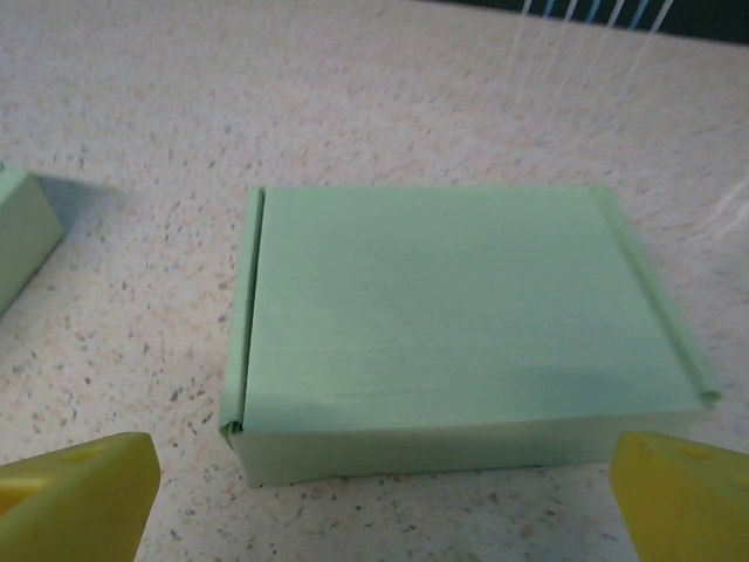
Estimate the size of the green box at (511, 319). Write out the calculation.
Real span ≈ 15.1 cm
Edges: (231, 338), (674, 308)
Span in pixels = √((674 - 231)² + (338 - 308)²) = 444 px
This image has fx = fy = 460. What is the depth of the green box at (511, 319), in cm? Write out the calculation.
Depth = focal length × real span / span in pixels = 460 × 15.1 / 444 = 15.6 cm
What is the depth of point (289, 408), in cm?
13.0
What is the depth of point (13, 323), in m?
0.19
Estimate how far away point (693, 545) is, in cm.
7.1
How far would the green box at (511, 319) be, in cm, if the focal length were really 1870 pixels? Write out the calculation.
Depth = focal length × real span / span in pixels = 1870 × 15.1 / 444 = 63.6 cm
